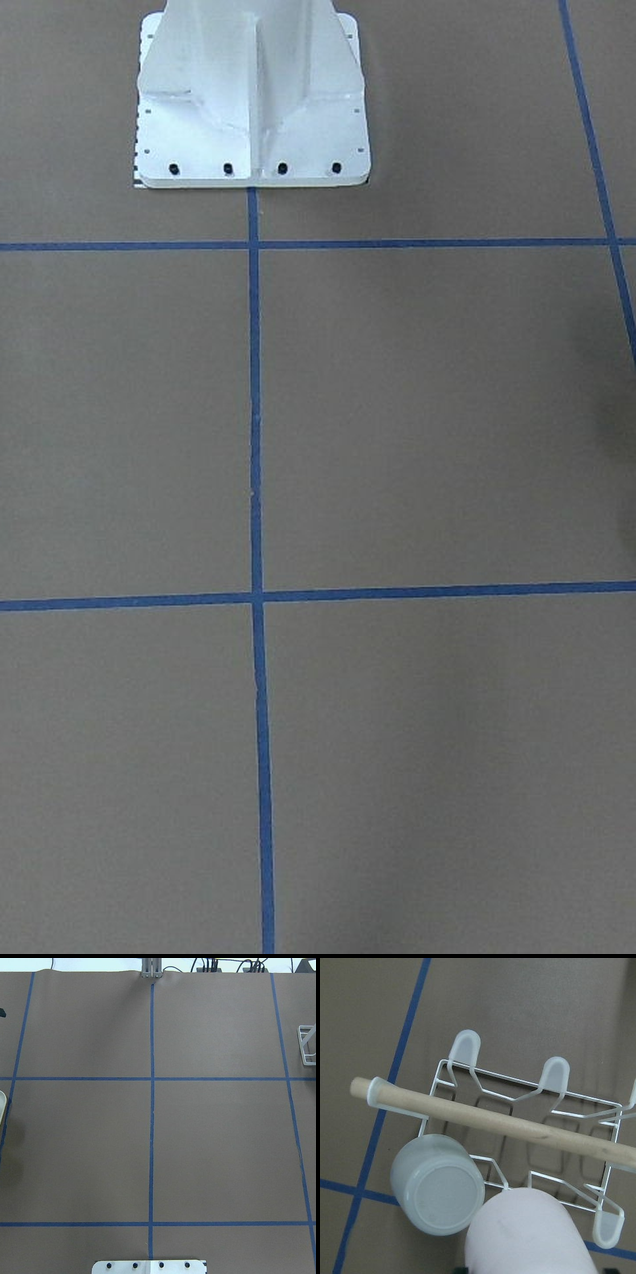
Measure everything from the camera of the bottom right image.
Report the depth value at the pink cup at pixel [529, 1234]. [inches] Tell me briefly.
Maybe 5.6 inches.
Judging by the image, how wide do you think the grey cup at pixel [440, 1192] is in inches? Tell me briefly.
Probably around 2.3 inches.
